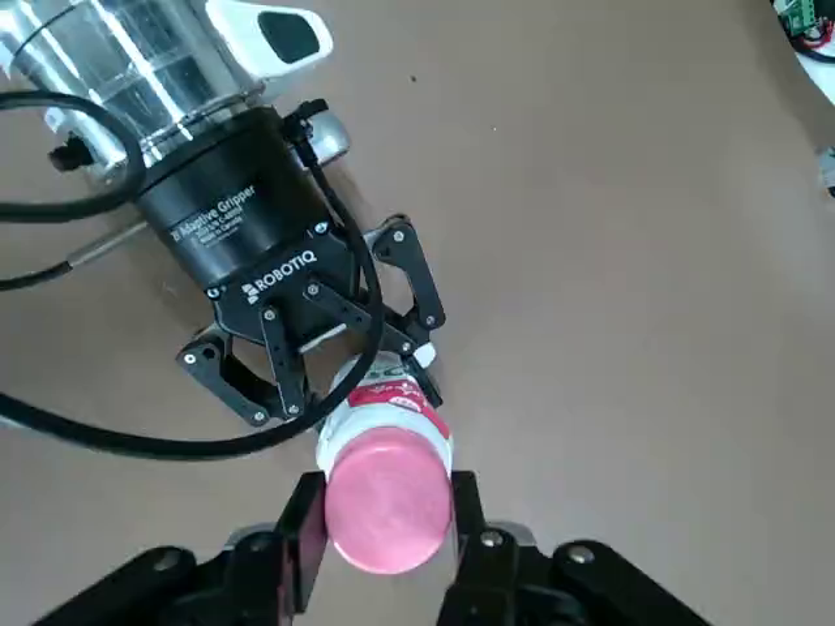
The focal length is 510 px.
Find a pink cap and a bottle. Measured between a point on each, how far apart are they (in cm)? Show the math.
Pink cap: at (389, 492), depth: about 16.0 cm
Bottle: at (384, 450), depth: about 16.2 cm
Difference in the image plane: about 1.3 cm
Depth difference = 16.2 - 16.0 = 0.2 cm
Straight-line distance = sqrt(difference in the image plane^2 + depth difference^2) = sqrt(1.3^2 + 0.2^2) = 1.3 cm
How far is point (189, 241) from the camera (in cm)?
20.0
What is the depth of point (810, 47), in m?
0.402
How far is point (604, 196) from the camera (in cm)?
38.2
